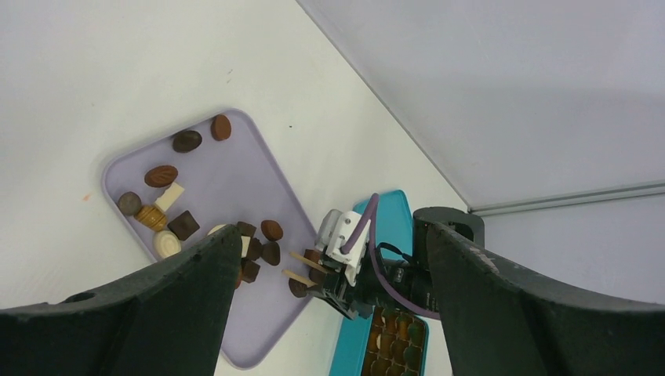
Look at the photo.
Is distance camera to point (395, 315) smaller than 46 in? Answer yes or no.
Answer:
Yes
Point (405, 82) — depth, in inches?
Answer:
29.9 in
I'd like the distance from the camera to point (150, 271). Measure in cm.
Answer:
9.3 cm
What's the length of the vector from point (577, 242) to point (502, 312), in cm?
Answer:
97.3 cm
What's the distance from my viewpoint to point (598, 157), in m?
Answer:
0.785 m
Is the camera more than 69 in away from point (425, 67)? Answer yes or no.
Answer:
No
